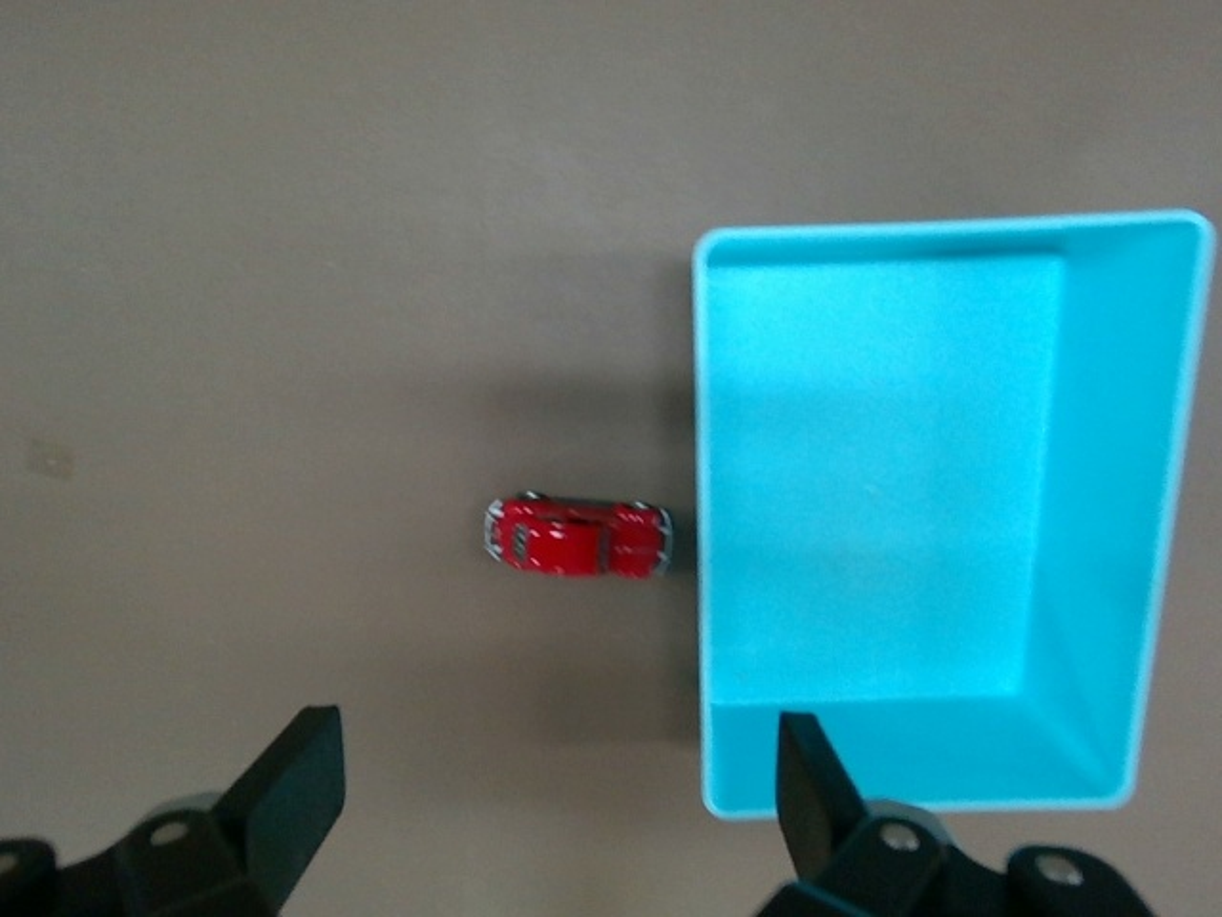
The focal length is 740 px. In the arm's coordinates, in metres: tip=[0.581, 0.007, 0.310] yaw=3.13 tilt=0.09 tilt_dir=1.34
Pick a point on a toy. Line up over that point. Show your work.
Toy: at (577, 533)
Going straight down, the gripper lands at: (603, 457)
Offset right in the image ~ -0.014 m
Offset up in the image ~ -0.036 m
Image right, in the arm's axes = (cos(yaw), sin(yaw)) = (cos(3.13), sin(3.13)) = (-1.000, 0.012)
Image up, in the arm's axes = (-sin(yaw), cos(yaw)) = (-0.012, -1.000)
Move = offset right * image right + offset up * image up = -0.014 * (-1.000, 0.012) + (-0.036) * (-0.012, -1.000) = (0.014, 0.036) m
New position = tip + move = (0.581, 0.007) + (0.014, 0.036) = (0.595, 0.043) m
Distance to move = sqrt(0.014**2 + 0.036**2) = 0.039 m
Lined up to begin with (within 0.02 m)? 0.039 >= 0.02, so no
